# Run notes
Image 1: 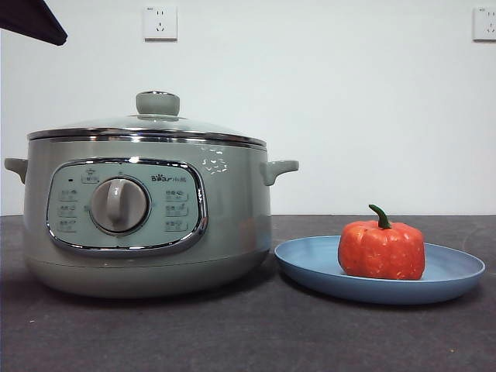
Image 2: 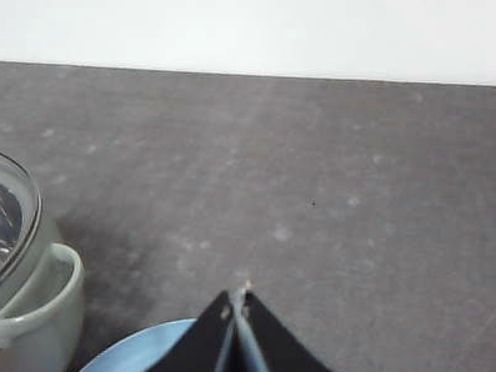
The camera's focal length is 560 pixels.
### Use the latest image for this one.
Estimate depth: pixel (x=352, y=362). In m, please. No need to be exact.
Its depth is about 0.42 metres.

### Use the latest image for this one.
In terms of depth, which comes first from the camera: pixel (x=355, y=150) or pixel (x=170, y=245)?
That would be pixel (x=170, y=245).

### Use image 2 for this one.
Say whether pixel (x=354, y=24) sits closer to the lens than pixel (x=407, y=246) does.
no

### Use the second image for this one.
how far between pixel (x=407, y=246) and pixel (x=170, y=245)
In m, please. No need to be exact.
0.22 metres or so.

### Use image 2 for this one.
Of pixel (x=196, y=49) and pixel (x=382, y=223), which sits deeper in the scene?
Pixel (x=196, y=49).

